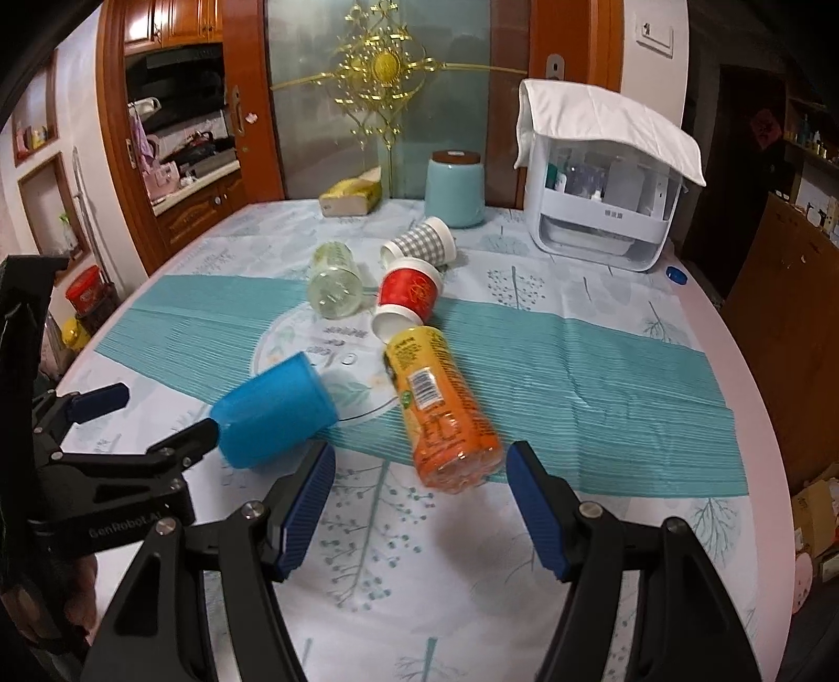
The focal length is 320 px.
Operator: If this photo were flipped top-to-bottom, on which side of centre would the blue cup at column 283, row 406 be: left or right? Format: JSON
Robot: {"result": "left"}
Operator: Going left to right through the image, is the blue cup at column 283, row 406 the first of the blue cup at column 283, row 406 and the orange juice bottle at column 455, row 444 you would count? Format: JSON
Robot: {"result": "yes"}
